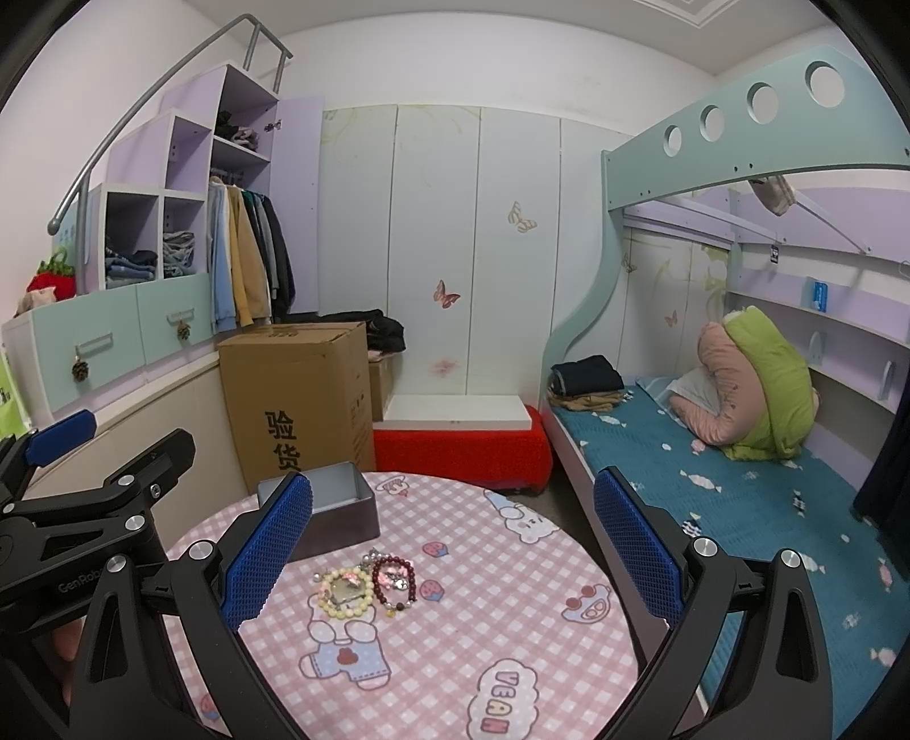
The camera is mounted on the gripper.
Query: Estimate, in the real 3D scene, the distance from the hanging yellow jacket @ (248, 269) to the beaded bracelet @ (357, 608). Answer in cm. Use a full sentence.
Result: The segment joining the hanging yellow jacket @ (248, 269) and the beaded bracelet @ (357, 608) has a length of 123.9 cm.
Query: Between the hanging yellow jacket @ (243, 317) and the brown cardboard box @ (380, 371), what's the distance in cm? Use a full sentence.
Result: The distance separating the hanging yellow jacket @ (243, 317) and the brown cardboard box @ (380, 371) is roughly 59.9 cm.
